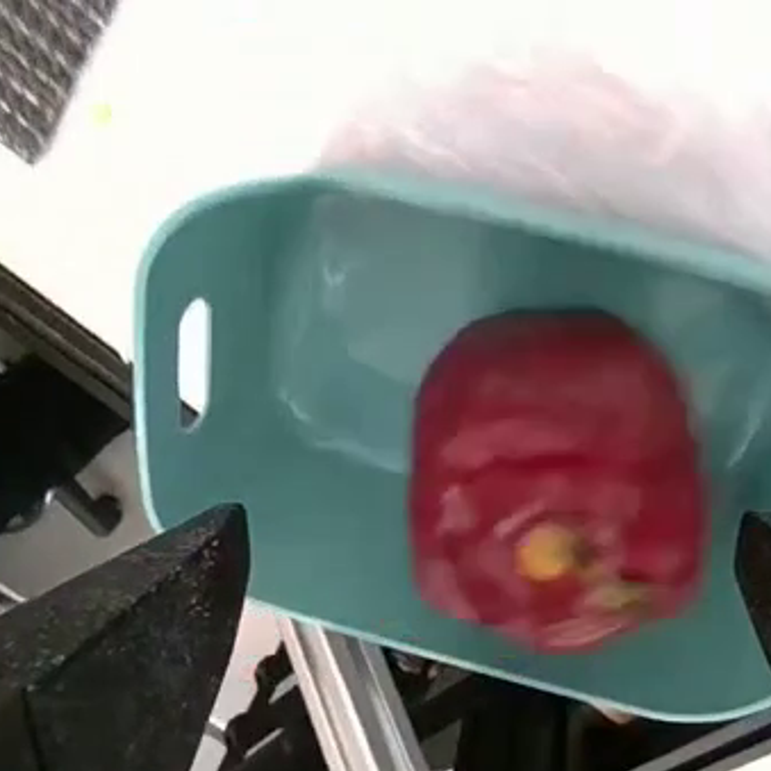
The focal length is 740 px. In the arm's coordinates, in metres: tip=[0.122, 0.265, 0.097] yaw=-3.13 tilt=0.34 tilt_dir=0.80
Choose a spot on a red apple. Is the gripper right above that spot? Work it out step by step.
Red apple: at (558, 501)
Spot straight below the gripper: (563, 268)
Gap right in the image ≈ 0.007 m
Gap up in the image ≈ -0.026 m
Image right, in the arm's axes = (cos(yaw), sin(yaw)) = (cos(-3.13), sin(-3.13)) = (-1.000, -0.012)
Image up, in the arm's axes = (-sin(yaw), cos(yaw)) = (0.012, -1.000)
Move = gap right × image right + gap up × image up = 0.007 × (-1.000, -0.012) + (-0.026) × (0.012, -1.000) = (-0.007, 0.026) m
Goal = tip + move = (0.122, 0.265) + (-0.007, 0.026) = (0.115, 0.291) m
Length of the move = √((-0.007)² + 0.026²) = 0.027 m
Lined up (within 0.02 m)? 0.027 ≥ 0.02, so no
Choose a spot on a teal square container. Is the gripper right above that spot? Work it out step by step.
Teal square container: at (308, 342)
Spot straight below the gripper: (563, 268)
Gap right in the image ≈ -0.073 m
Gap up in the image ≈ -0.030 m
Image right, in the arm's axes = (cos(yaw), sin(yaw)) = (cos(-3.13), sin(-3.13)) = (-1.000, -0.012)
Image up, in the arm's axes = (-sin(yaw), cos(yaw)) = (0.012, -1.000)
Move = gap right × image right + gap up × image up = -0.073 × (-1.000, -0.012) + (-0.030) × (0.012, -1.000) = (0.073, 0.031) m
Goal = tip + move = (0.122, 0.265) + (0.073, 0.031) = (0.195, 0.296) m
Length of the move = √(0.073² + 0.031²) = 0.079 m
Lined up (within 0.02 m)? 0.079 ≥ 0.02, so no
